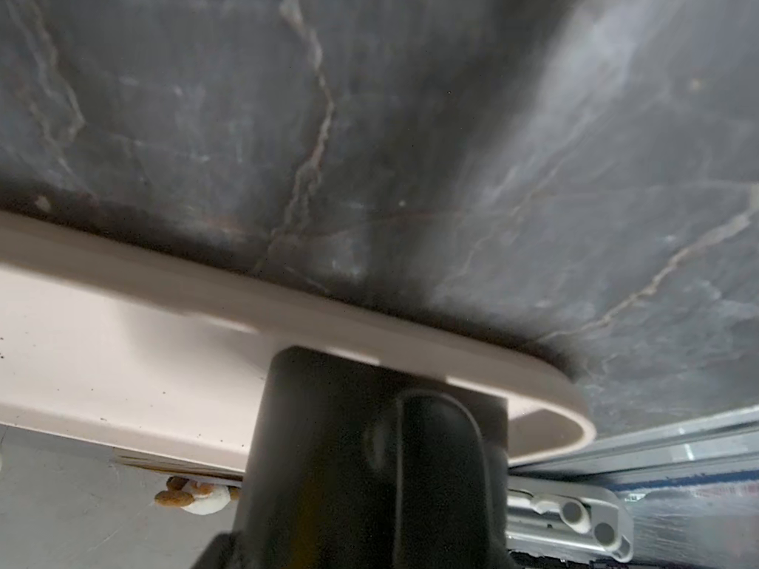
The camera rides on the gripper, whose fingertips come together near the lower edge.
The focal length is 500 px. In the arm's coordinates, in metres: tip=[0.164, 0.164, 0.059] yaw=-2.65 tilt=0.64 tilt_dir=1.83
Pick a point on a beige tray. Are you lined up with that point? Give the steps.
Beige tray: pixel (26, 339)
Spot straight below the gripper: (392, 349)
Error right in the picture ≈ -0.138 m
Error up in the picture ≈ -0.071 m (measured in the arm's xy plane; from this camera angle, the point appears above the landing spot)
Picture right, in the arm's axes = (cos(yaw), sin(yaw)) = (cos(-2.65), sin(-2.65)) = (-0.882, -0.472)
Picture up, in the arm's axes = (-sin(yaw), cos(yaw)) = (0.472, -0.882)
Move = error right * picture right + error up * picture up = -0.138 * (-0.882, -0.472) + (-0.071) * (0.472, -0.882) = (0.088, 0.128) m
Goal = tip + move = (0.164, 0.164) + (0.088, 0.128) = (0.252, 0.292) m
Length of the move = sqrt(0.088^2 + 0.128^2) = 0.155 m
Lined up (within 0.02 m)? 0.155 >= 0.02, so no
